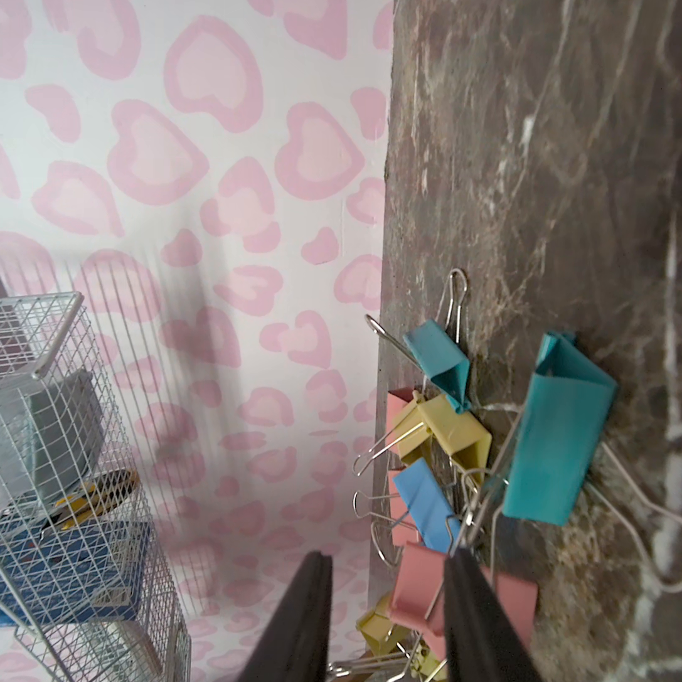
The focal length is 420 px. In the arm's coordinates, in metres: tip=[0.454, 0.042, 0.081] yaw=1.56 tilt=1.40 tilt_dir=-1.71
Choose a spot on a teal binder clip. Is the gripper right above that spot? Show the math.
Teal binder clip: at (570, 392)
Where the gripper would land: (644, 537)
Offset right in the image: about -0.017 m
Offset up in the image: about 0.030 m
Image right, in the arm's axes = (cos(yaw), sin(yaw)) = (cos(1.56), sin(1.56)) = (0.011, 1.000)
Image up, in the arm's axes = (-sin(yaw), cos(yaw)) = (-1.000, 0.011)
Move = offset right * image right + offset up * image up = -0.017 * (0.011, 1.000) + 0.030 * (-1.000, 0.011) = (-0.030, -0.017) m
Target = tip + move = (0.454, 0.042) + (-0.030, -0.017) = (0.424, 0.025) m
Length of the move = sqrt((-0.030)^2 + (-0.017)^2) = 0.034 m
Lined up (within 0.02 m)? 0.034 >= 0.02, so no
